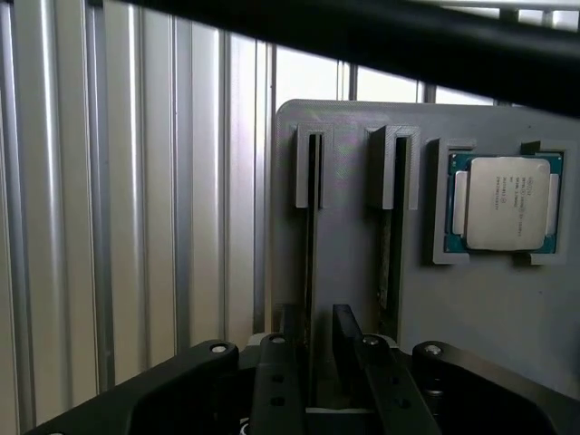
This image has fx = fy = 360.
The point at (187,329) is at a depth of 182 millimetres.
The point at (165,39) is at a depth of 172 millimetres.
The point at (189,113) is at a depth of 175 millimetres.
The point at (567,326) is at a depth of 182 millimetres.
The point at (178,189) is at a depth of 177 millimetres.
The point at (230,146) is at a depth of 177 millimetres.
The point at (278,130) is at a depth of 171 millimetres.
